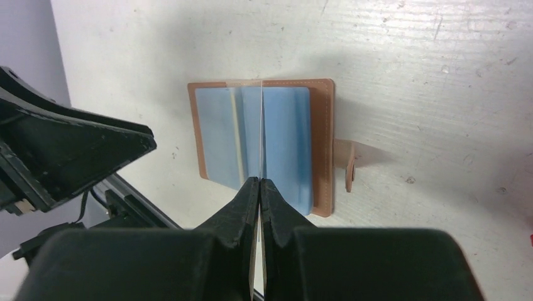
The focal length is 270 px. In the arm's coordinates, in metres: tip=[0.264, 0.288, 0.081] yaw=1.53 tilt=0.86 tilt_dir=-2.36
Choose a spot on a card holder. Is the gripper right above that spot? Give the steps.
Card holder: pixel (263, 119)
Going straight down, the gripper lands at: (322, 150)
Offset right in the picture ≈ -0.050 m
Offset up in the picture ≈ 0.017 m
Picture right, in the arm's axes = (cos(yaw), sin(yaw)) = (cos(1.53), sin(1.53)) = (0.041, 0.999)
Picture up, in the arm's axes = (-sin(yaw), cos(yaw)) = (-0.999, 0.041)
Move = offset right × picture right + offset up × picture up = -0.050 × (0.041, 0.999) + 0.017 × (-0.999, 0.041) = (-0.019, -0.049) m
New position = tip + move = (0.264, 0.288) + (-0.019, -0.049) = (0.245, 0.239) m
Distance to move = √((-0.019)² + (-0.049)²) = 0.053 m
Lined up (within 0.02 m)? 0.053 ≥ 0.02, so no
